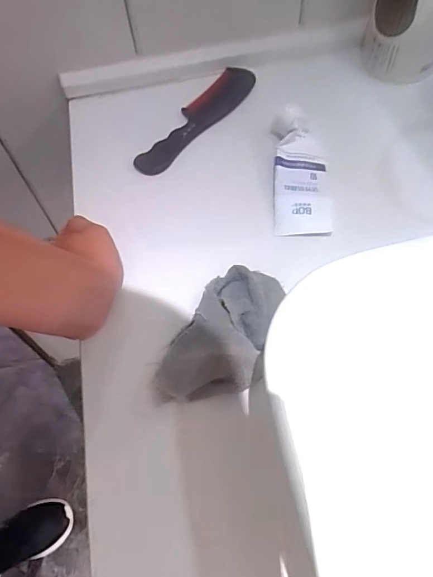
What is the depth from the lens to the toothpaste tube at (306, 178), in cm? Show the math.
Edges: (298, 107), (301, 236)
Physical size parallel to the image plane ~ 13.2 cm
Apparent size = sqrt((301 - 298)**2 + (236 - 107)**2) = 129 px
Focal length ~ 430 px
Distance = focal length * physical size / apparent size = 430 * 13.2 / 129 = 44.0 cm
